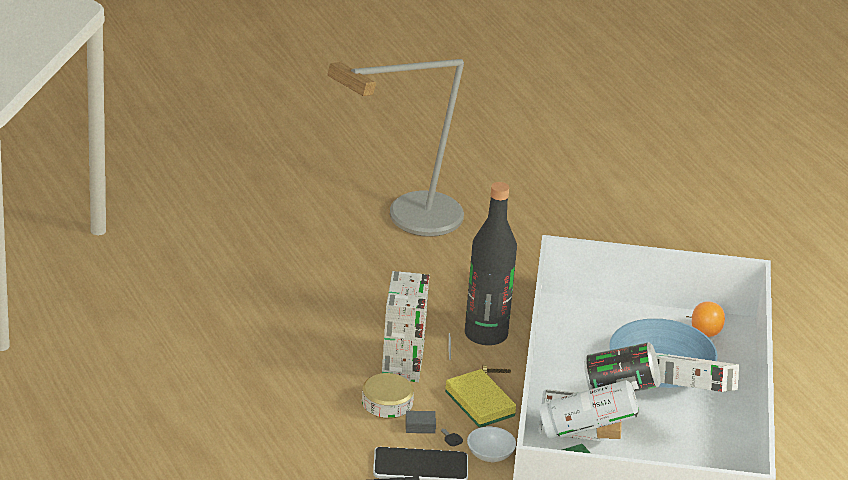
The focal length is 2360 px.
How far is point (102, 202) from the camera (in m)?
4.225
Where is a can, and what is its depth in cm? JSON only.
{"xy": [387, 395], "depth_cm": 386.7}
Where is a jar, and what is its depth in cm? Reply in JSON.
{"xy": [589, 409], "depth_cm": 372.6}
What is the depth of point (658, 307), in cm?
417.7
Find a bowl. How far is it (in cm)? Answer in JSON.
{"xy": [491, 443], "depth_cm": 382.8}
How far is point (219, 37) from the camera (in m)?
4.887
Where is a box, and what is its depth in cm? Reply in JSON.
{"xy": [405, 324], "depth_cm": 389.3}
